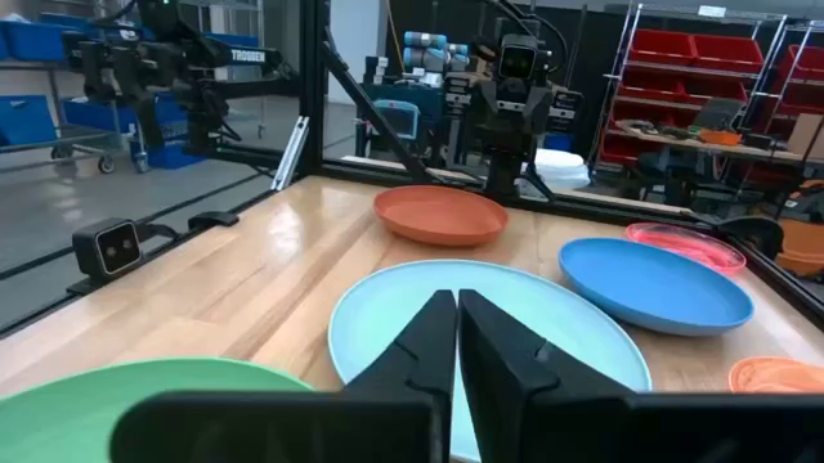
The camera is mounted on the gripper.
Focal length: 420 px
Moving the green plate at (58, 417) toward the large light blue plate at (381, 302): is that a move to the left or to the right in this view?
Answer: Right.
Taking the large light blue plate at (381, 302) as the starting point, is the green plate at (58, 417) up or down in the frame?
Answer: Down.
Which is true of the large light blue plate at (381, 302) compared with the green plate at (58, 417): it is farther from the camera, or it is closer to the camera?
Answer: Farther.
